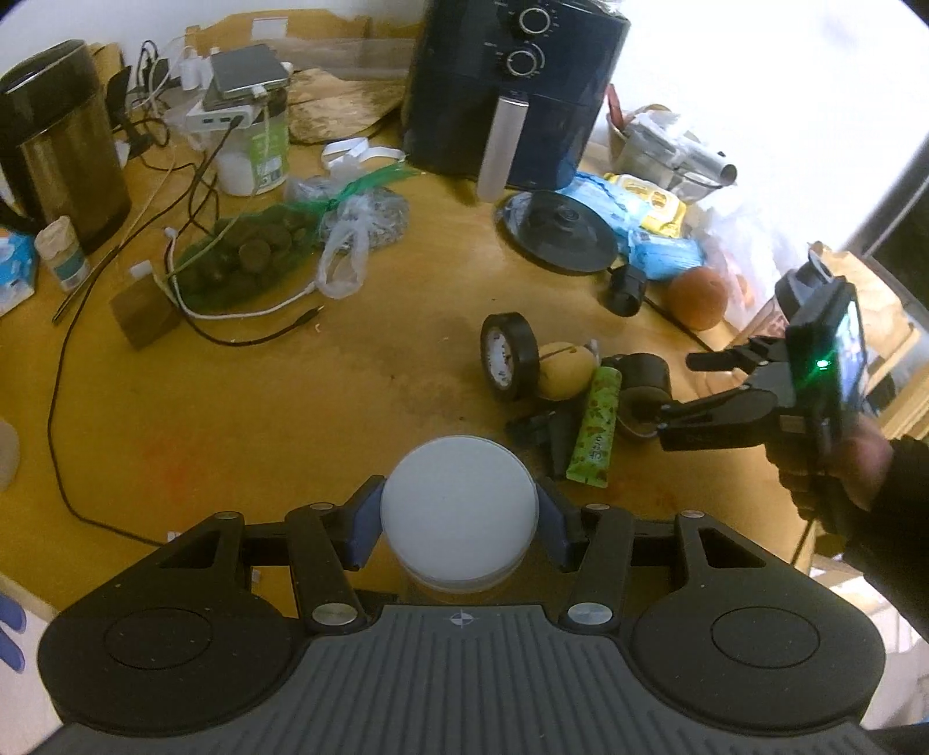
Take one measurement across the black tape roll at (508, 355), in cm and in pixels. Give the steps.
Physical span ≈ 6.9 cm
Edge pixels: (504, 313), (516, 400)
Span in pixels = √((516 - 504)² + (400 - 313)²) = 88 px
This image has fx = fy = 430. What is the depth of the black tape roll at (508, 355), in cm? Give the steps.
Distance = focal length × physical span / span in pixels = 430 × 6.9 / 88 = 33.7 cm
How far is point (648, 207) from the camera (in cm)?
53.9
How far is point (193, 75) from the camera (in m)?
0.506
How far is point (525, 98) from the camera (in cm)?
39.3
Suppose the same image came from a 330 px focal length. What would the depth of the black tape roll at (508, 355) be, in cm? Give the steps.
Distance = focal length × physical span / span in pixels = 330 × 6.9 / 88 = 25.9 cm
